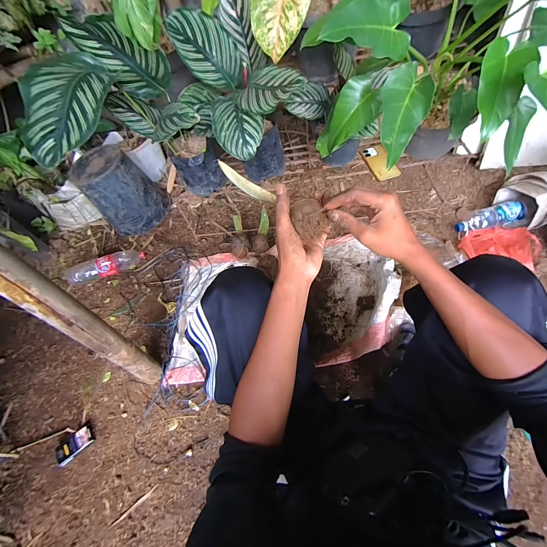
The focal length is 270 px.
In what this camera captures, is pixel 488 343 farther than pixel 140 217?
No

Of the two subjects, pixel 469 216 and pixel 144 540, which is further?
pixel 469 216

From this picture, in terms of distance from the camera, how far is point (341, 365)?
823 millimetres

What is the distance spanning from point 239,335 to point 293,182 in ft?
3.783

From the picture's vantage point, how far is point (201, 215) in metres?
1.342

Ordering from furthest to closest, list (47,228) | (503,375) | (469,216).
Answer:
(47,228)
(469,216)
(503,375)

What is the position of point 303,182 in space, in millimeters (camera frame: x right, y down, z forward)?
(156, -468, 1369)

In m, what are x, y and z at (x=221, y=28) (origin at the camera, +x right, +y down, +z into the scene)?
(-0.129, -0.607, 0.659)

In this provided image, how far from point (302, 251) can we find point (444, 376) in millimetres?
288

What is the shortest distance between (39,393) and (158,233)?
778mm

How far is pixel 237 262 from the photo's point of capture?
1115mm

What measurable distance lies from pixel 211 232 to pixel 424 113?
952mm

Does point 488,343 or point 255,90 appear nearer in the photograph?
point 488,343

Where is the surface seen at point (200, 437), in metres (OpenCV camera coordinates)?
(-0.210, 0.474, 0.768)

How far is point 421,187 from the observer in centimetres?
122.5

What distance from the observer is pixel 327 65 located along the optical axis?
31.85 inches

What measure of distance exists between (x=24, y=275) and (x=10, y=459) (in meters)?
0.749

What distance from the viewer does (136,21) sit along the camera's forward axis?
51.9 cm

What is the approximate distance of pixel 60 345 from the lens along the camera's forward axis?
103.7 cm

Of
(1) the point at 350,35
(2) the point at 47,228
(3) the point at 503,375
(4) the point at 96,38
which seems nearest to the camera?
(3) the point at 503,375

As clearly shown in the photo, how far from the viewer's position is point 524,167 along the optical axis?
3.906 feet

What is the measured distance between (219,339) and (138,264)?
997 mm

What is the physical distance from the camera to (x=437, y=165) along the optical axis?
50.01 inches
